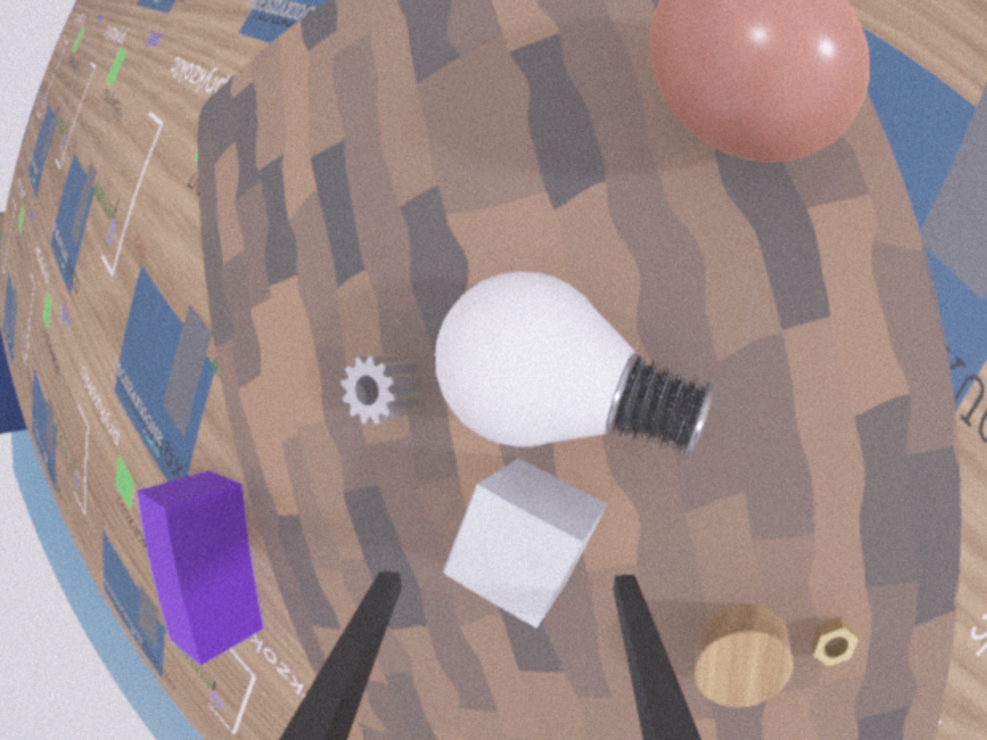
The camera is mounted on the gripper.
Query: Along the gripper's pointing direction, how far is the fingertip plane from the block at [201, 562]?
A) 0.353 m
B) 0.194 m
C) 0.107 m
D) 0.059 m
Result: D
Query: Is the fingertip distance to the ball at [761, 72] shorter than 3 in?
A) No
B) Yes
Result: A
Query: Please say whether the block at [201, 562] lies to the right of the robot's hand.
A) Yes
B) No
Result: B
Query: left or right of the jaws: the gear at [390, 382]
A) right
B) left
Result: B
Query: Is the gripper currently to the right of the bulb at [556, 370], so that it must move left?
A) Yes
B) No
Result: B
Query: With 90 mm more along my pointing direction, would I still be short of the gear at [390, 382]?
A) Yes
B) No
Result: B
